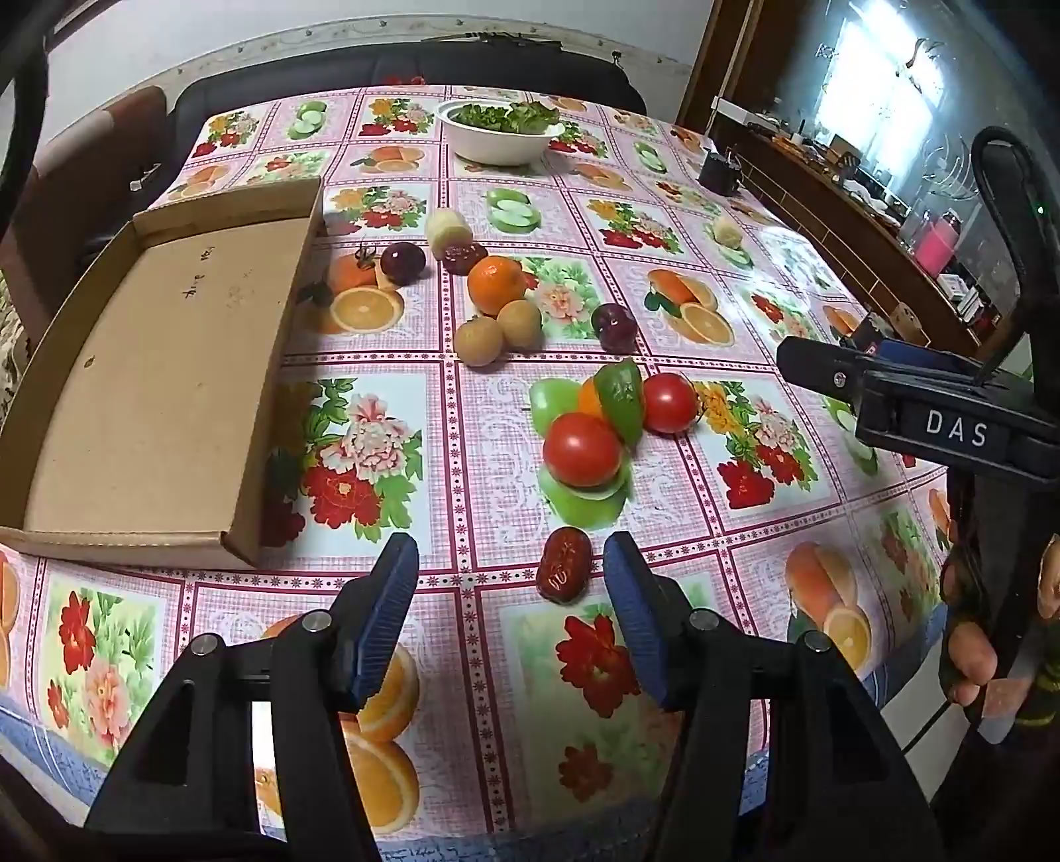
**Question:** With y measured upward from the image's bottom edge, is the y of the red date less than the y of the green pepper at pixel 619,397?
**Answer:** Yes.

**Question:** Turn the image a quarter turn counterclockwise. Which of the green pepper at pixel 619,397 or the red date would then be further left?
**Answer:** The green pepper.

